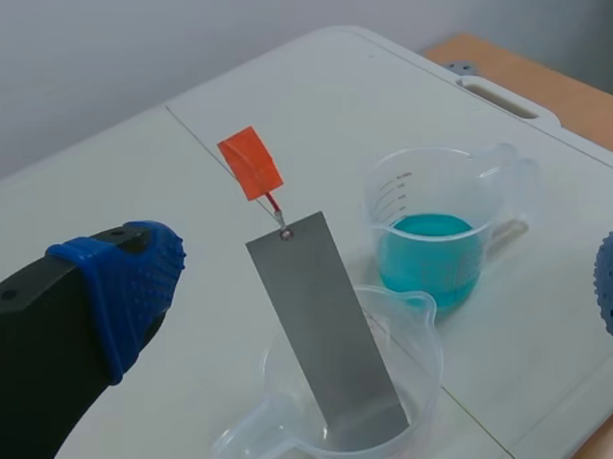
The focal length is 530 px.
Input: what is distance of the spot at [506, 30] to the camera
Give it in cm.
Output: about 109 cm
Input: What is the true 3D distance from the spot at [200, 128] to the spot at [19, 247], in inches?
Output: about 8 in
